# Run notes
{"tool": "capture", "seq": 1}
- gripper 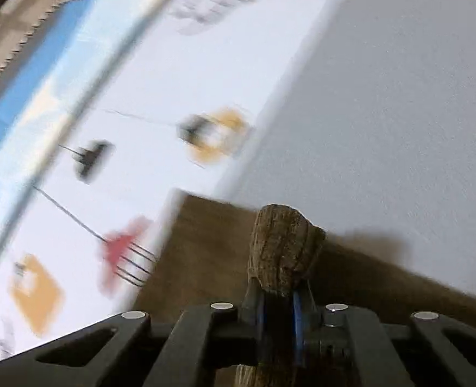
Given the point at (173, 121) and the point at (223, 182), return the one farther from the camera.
point at (173, 121)
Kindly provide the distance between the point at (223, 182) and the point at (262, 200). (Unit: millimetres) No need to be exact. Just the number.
44
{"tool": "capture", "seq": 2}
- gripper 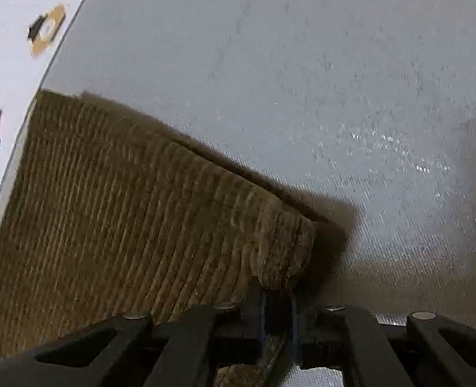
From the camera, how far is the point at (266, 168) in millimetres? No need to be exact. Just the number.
194
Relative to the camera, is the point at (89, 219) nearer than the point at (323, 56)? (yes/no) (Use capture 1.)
No
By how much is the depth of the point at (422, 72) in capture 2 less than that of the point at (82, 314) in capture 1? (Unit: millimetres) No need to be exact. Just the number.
175
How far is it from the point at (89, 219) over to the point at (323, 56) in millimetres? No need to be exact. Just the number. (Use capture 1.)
280
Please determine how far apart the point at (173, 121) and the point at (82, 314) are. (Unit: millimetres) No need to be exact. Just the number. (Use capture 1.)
207
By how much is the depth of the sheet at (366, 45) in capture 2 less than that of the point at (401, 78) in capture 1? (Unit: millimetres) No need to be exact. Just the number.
100
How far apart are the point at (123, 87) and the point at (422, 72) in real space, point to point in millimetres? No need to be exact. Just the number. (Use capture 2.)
188
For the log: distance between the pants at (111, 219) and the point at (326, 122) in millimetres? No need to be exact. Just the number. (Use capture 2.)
114
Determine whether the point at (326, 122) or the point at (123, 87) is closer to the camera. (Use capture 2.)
point at (326, 122)
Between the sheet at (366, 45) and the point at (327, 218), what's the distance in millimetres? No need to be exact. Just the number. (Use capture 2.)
87
